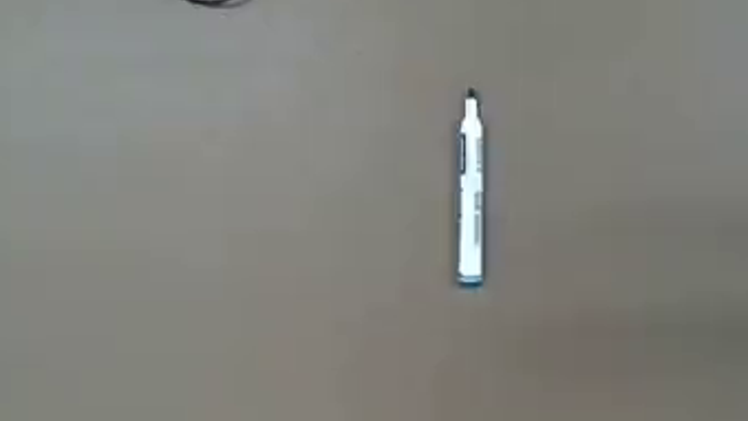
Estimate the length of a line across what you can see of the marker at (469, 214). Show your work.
Actual size ≈ 13.8 cm
Endpoints: (469, 89), (469, 287)
Size in the image = 287 − 89 = 198 px
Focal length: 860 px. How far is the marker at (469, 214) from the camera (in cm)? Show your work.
Distance from the camera = focal length × actual size ÷ size in the image = 860 × 13.8 ÷ 198 = 59.9 cm
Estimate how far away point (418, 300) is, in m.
0.610
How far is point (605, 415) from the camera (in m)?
0.612
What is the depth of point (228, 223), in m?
0.611
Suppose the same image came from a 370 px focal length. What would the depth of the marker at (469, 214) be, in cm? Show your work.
Distance from the camera = focal length × actual size ÷ size in the image = 370 × 13.8 ÷ 198 = 25.8 cm
